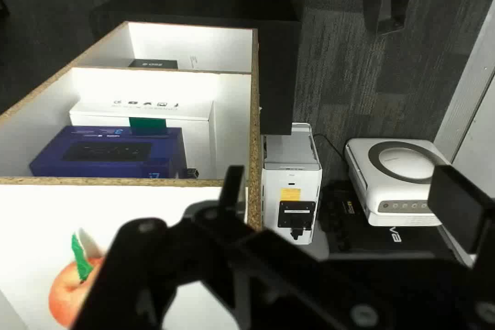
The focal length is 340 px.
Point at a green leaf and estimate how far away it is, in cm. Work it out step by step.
Location: (84, 267)
Opposite edges: (76, 237), (87, 277)
Apparent size = sqrt((87 - 76)^2 + (277 - 237)^2) = 41 px
Real size: about 3.9 cm
Distance from the camera = focal length * real size / apparent size = 340 * 3.9 / 41 = 32.3 cm
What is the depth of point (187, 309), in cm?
40.8
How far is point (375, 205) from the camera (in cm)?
122.9
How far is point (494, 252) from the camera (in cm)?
8.8
